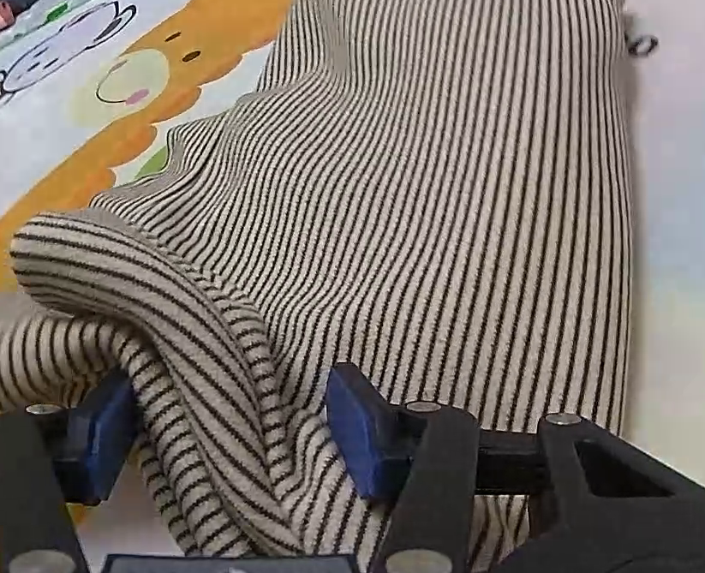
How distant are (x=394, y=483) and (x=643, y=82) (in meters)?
0.266

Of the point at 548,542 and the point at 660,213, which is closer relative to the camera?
the point at 548,542

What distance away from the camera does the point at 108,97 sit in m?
0.434

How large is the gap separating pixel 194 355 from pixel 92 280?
0.029 m

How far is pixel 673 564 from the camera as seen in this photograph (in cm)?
5.7

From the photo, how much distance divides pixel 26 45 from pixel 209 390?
2.307ft

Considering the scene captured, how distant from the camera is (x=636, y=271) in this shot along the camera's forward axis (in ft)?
0.665

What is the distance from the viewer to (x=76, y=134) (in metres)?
0.398

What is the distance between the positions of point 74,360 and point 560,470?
0.110 metres

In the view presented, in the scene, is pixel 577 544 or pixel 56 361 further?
pixel 56 361

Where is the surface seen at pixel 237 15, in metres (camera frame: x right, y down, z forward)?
(-0.090, -0.224, 0.491)

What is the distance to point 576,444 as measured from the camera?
91 mm

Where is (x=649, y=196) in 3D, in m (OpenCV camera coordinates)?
(0.116, -0.031, 0.226)

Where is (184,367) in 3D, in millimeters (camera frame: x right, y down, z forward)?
(-34, 17, 128)

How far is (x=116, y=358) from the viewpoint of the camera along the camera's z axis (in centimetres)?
13.5

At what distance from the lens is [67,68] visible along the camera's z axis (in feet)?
1.718

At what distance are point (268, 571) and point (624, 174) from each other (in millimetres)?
199

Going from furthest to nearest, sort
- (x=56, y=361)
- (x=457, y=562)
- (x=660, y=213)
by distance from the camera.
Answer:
(x=660, y=213) → (x=56, y=361) → (x=457, y=562)

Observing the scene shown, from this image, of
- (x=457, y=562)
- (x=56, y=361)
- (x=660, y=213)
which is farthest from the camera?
(x=660, y=213)

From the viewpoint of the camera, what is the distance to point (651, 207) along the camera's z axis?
0.223m

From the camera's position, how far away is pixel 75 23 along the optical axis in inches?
25.74

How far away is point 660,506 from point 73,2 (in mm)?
908
